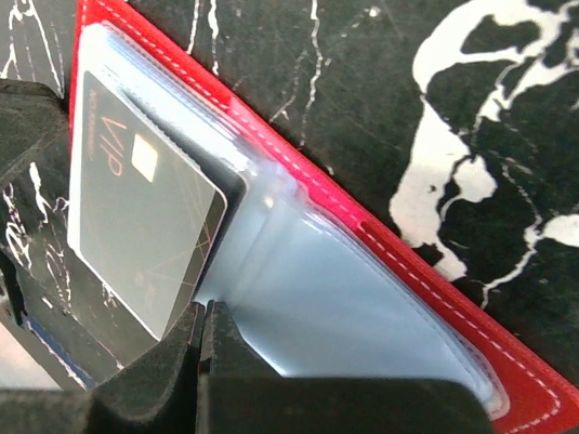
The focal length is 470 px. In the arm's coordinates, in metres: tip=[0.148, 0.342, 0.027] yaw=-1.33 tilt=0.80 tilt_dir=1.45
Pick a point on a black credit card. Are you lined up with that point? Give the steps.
Black credit card: pixel (146, 215)
Spot straight below the gripper: (230, 293)
Error right in the picture ≈ -0.022 m
Error up in the picture ≈ 0.027 m
Picture right, in the arm's axes = (cos(yaw), sin(yaw)) = (cos(-1.33), sin(-1.33)) = (0.238, -0.971)
Picture up, in the arm's axes = (-sin(yaw), cos(yaw)) = (0.971, 0.238)
Move = error right * picture right + error up * picture up = -0.022 * (0.238, -0.971) + 0.027 * (0.971, 0.238) = (0.021, 0.028) m
New position = tip + move = (0.148, 0.342) + (0.021, 0.028) = (0.169, 0.370) m
Length of the move = sqrt(0.021^2 + 0.028^2) = 0.035 m
Lined up (within 0.02 m)? 0.035 >= 0.02, so no
